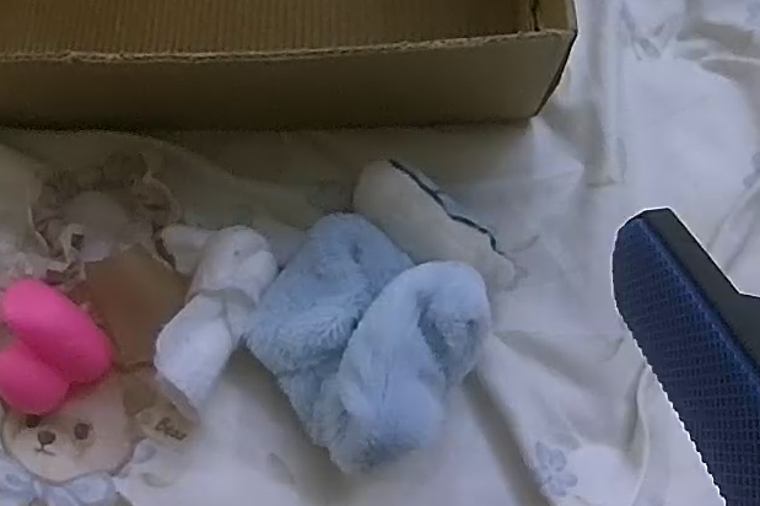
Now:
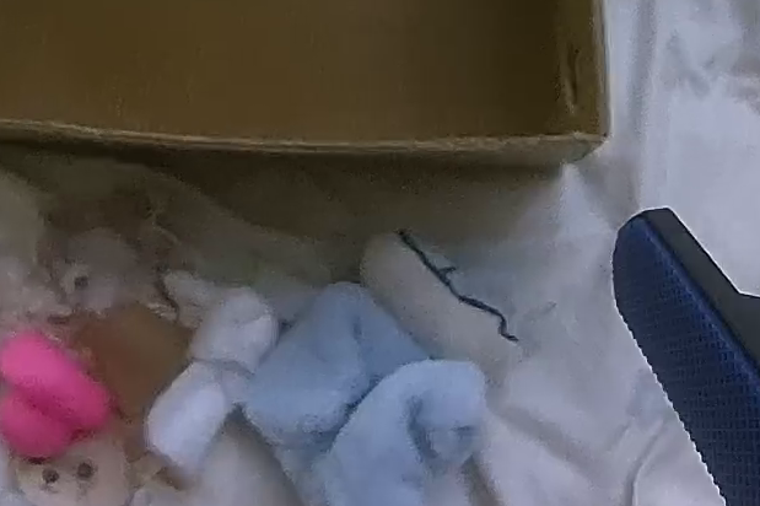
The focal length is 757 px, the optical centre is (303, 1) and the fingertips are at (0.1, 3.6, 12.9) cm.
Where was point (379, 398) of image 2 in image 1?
[388, 299]
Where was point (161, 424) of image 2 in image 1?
[167, 354]
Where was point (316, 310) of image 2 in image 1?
[313, 239]
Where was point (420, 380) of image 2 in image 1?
[426, 277]
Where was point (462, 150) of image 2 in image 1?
[440, 62]
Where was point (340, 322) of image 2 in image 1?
[339, 245]
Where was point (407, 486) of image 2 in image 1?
[422, 383]
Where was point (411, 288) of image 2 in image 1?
[407, 205]
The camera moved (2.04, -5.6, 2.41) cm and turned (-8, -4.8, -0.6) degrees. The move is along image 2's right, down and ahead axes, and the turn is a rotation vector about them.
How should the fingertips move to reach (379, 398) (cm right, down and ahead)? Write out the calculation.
In image 1: (388, 299)
Lens distortion: too large to triangulate
Estimated depth ≈ 19.5 cm
Right of the camera ≈ 2.2 cm
Down from the camera ≈ 11.4 cm
Offset = (right, down, depth) - fingertips = (2.2, 11.4, 19.5) - (0.1, 3.6, 12.9) = (2.1, 7.8, 6.6) cm
Between the fingers? no
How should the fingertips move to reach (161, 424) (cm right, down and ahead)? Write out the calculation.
In image 1: (167, 354)
Lens distortion: too large to triangulate
Estimated depth ≈ 21.1 cm
Right of the camera ≈ -4.5 cm
Down from the camera ≈ 13.5 cm
Offset = (right, down, depth) - fingertips = (-4.5, 13.5, 21.1) - (0.1, 3.6, 12.9) = (-4.6, 9.9, 8.2) cm
Between the fingers? no
